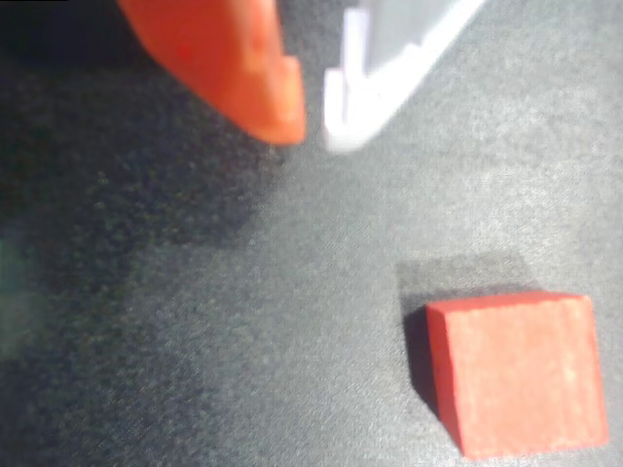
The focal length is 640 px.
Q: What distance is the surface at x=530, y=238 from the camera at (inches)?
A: Approx. 3.8 in.
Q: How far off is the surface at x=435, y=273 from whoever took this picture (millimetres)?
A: Approx. 96 mm.
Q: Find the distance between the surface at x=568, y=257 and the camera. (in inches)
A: Approx. 3.8 in.
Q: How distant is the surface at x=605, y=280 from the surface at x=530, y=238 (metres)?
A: Approx. 0.014 m.
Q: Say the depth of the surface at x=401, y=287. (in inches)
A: Approx. 3.8 in.
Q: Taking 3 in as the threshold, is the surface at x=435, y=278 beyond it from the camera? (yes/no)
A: Yes.
